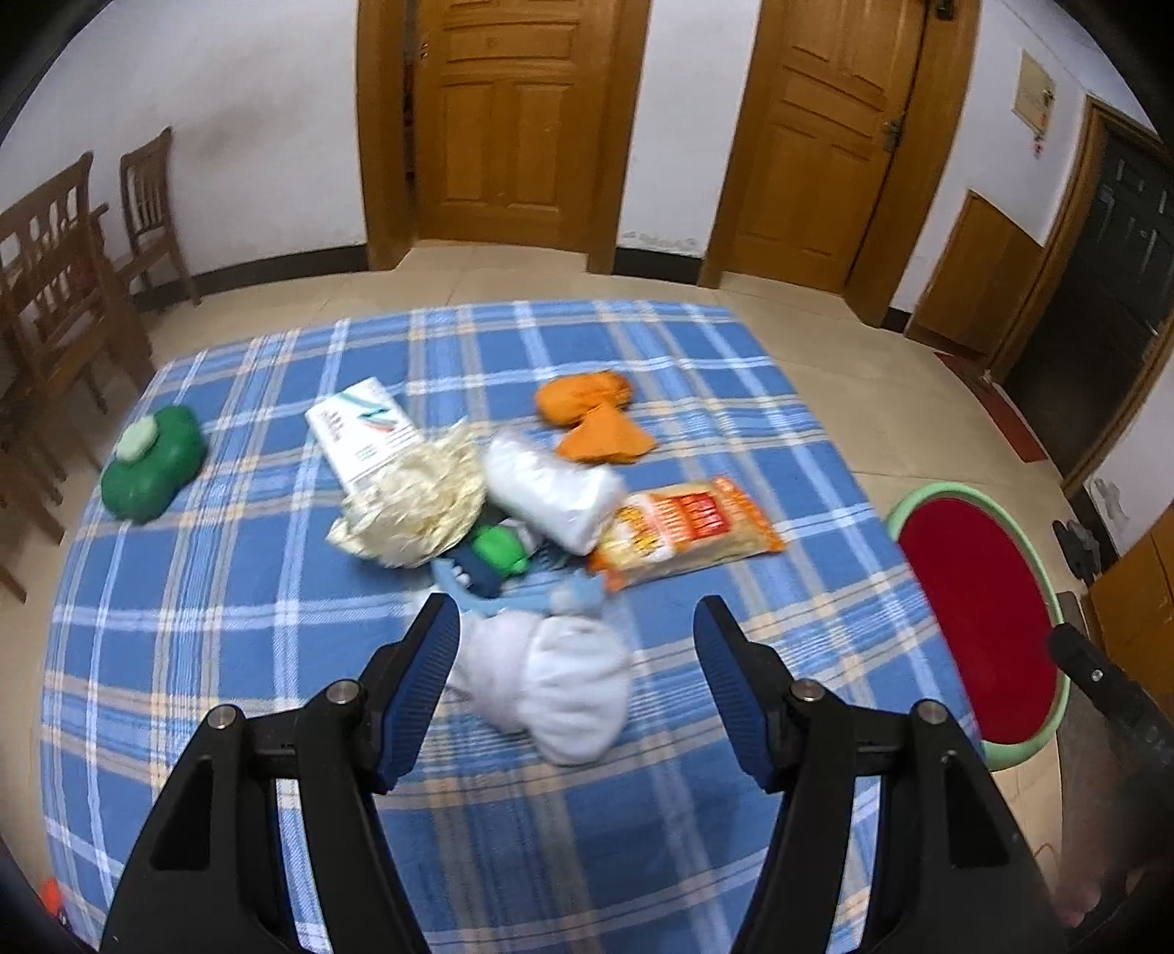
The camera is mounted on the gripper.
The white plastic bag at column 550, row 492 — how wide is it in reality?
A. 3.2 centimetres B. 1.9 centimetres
A. 3.2 centimetres
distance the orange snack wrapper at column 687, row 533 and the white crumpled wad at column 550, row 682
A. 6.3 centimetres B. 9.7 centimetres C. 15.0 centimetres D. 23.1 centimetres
B. 9.7 centimetres
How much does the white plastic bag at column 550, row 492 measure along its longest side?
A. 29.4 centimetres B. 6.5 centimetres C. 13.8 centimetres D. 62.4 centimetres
B. 6.5 centimetres
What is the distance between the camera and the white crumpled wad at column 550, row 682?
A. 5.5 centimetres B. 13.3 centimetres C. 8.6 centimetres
B. 13.3 centimetres
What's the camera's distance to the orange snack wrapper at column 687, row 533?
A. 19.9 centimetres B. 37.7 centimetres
A. 19.9 centimetres
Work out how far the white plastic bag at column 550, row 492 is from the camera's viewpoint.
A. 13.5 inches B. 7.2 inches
B. 7.2 inches
